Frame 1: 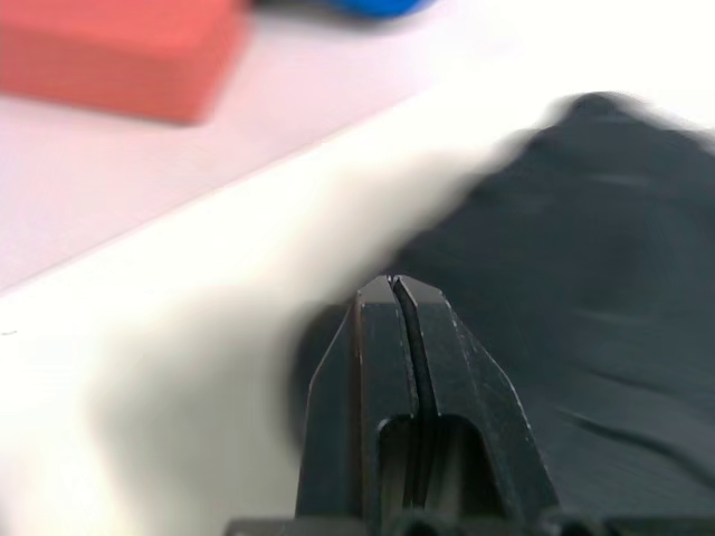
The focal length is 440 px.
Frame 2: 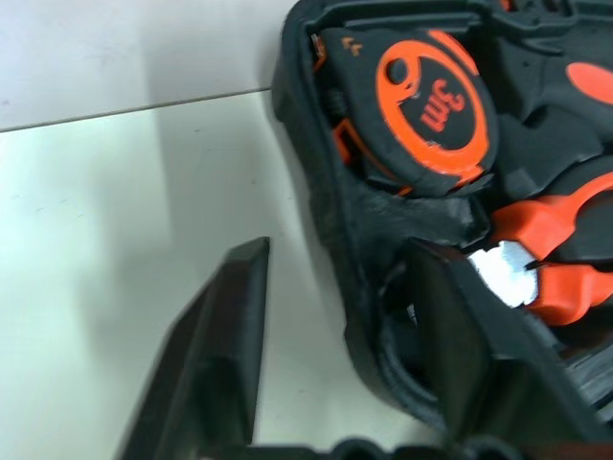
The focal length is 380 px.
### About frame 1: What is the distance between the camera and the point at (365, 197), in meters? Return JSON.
{"estimate_m": 0.227}

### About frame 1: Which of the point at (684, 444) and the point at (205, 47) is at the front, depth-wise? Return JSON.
{"estimate": "point at (684, 444)"}

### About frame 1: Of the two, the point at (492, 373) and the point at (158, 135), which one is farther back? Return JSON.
{"estimate": "point at (158, 135)"}

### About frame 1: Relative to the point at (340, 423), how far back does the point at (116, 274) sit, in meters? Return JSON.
{"estimate_m": 0.136}

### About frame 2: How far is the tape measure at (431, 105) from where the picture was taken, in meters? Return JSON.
{"estimate_m": 0.117}

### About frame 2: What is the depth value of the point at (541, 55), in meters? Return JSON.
{"estimate_m": 0.146}

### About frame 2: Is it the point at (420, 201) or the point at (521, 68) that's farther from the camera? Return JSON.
{"estimate": "point at (521, 68)"}

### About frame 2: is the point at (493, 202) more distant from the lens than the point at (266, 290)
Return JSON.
{"estimate": true}

